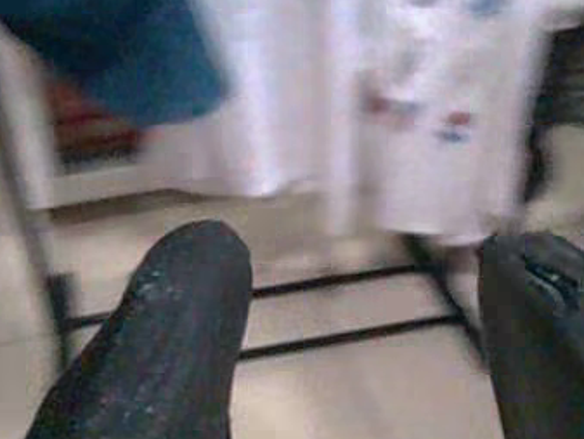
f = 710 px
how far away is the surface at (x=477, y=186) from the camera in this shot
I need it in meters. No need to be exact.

Roughly 1.01 m from the viewpoint.

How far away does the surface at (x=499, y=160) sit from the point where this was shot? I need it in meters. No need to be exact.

I'd estimate 0.96 m.

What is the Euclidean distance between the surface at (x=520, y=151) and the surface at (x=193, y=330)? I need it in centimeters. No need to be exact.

About 96 cm apart.

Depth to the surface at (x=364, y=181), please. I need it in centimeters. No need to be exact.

Approximately 106 cm.

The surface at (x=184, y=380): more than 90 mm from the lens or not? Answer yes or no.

No

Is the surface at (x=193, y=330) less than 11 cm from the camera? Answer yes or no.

Yes

